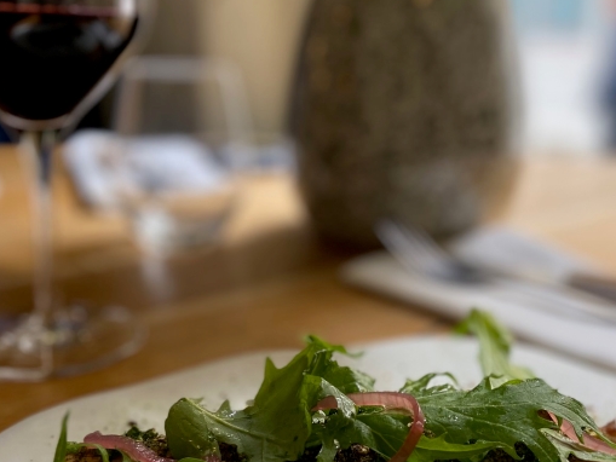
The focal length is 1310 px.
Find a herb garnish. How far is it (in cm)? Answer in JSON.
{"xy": [314, 448], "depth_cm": 36.3}
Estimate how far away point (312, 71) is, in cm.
62.0
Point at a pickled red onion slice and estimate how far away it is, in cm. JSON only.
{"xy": [137, 451], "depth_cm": 35.7}
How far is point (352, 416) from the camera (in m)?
0.362
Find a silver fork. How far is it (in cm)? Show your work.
Position in the image: (431, 255)
Opposite edges: (375, 230), (506, 278)
Span in pixels = √((506 − 375)² + (278 − 230)²) = 140 px
Physical span ≈ 6.2 cm
Depth = focal length × physical span / span in pixels = 1310 × 6.2 / 140 = 58.0 cm
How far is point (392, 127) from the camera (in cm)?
60.6
